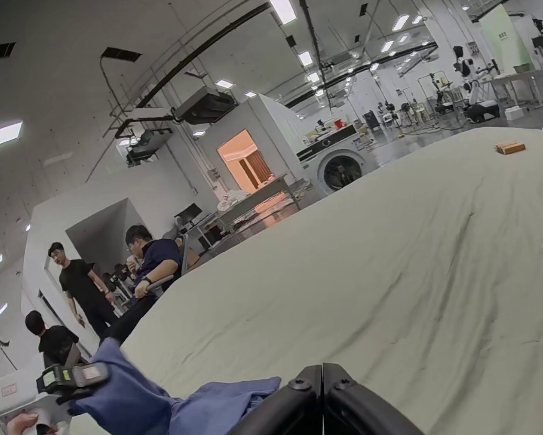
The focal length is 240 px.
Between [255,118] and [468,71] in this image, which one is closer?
[468,71]

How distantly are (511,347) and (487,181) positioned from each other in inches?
17.08

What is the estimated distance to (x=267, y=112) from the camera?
6.890 meters

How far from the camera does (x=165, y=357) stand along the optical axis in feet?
1.896

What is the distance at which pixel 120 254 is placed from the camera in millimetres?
6133

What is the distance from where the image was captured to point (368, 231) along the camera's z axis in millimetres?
536

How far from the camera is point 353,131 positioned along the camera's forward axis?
2.028 m

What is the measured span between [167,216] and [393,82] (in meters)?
8.089

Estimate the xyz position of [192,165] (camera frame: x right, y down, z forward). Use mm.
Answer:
(-2375, -1563, 7104)

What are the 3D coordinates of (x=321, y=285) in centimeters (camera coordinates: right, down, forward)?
(9.5, 13.0, 45.0)

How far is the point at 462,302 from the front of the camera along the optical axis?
212 millimetres

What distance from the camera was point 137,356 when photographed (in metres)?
0.719

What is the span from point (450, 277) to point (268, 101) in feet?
25.838

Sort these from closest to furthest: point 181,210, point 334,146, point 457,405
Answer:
1. point 457,405
2. point 334,146
3. point 181,210

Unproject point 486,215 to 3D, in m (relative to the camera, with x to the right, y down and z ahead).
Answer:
(0.365, -0.021, 0.309)

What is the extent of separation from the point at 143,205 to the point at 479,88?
793.1cm

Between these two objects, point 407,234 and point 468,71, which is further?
point 468,71

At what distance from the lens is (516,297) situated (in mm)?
160

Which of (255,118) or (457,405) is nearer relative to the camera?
(457,405)

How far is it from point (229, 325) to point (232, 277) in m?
0.322

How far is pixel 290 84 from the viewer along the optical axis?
7.976 m

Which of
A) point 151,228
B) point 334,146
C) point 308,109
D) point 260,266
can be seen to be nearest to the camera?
point 260,266

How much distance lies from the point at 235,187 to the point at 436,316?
7.733 m
